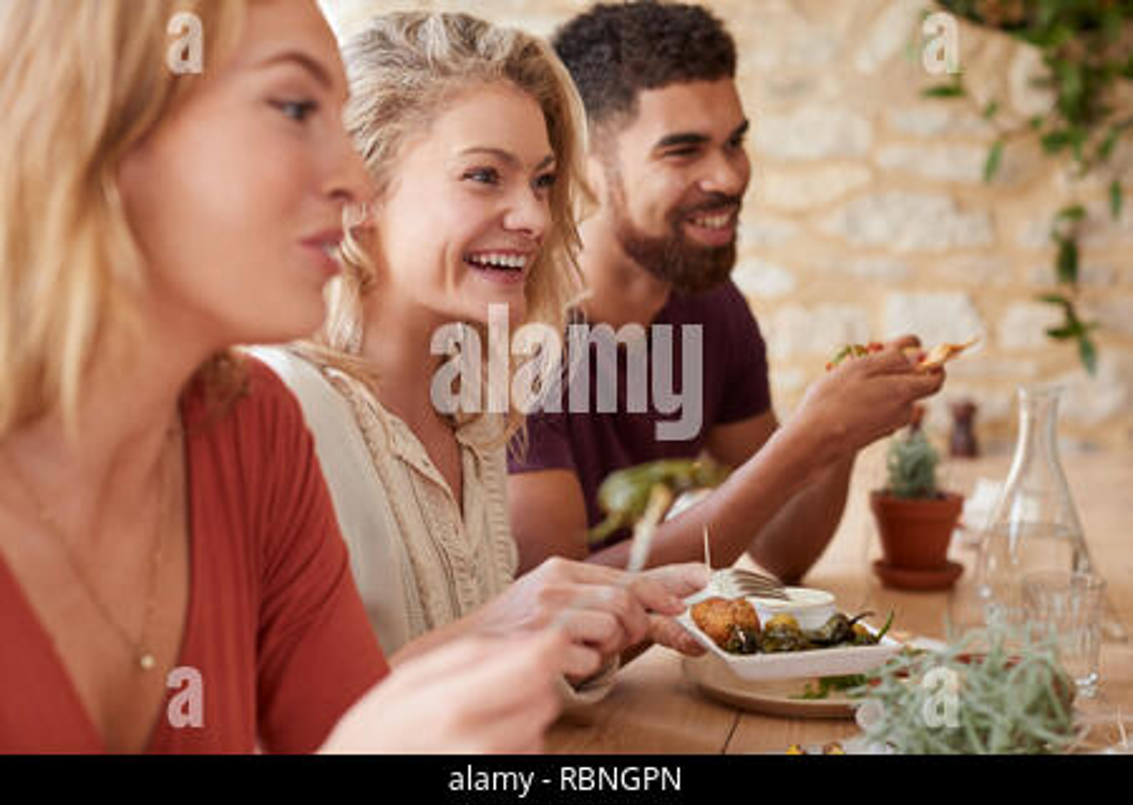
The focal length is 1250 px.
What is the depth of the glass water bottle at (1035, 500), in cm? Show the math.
Opposite edges: (1026, 387), (1064, 577)
Actual size: about 18.2 cm
Size in the image = sqrt((1064 - 1026)^2 + (577 - 387)^2) = 194 px
Depth = focal length * actual size / size in the image = 1250 * 18.2 / 194 = 117.3 cm
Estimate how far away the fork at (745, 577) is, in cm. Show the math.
Opposite edges: (702, 537), (788, 599)
Actual size: about 8.8 cm
Size in the image = sqrt((788 - 702)^2 + (599 - 537)^2) = 106 px
Depth = focal length * actual size / size in the image = 1250 * 8.8 / 106 = 103.8 cm
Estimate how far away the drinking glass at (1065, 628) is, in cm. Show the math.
Opposite edges: (1081, 572), (1081, 696)
Actual size: about 9.6 cm
Size in the image = 696 - 572 = 124 px
Depth = focal length * actual size / size in the image = 1250 * 9.6 / 124 = 96.8 cm
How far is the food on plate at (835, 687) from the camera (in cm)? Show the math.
Opposite edges: (803, 687), (870, 683)
Actual size: about 5.0 cm
Size in the image = sqrt((870 - 803)^2 + (687 - 683)^2) = 67 px
Depth = focal length * actual size / size in the image = 1250 * 5.0 / 67 = 93.3 cm
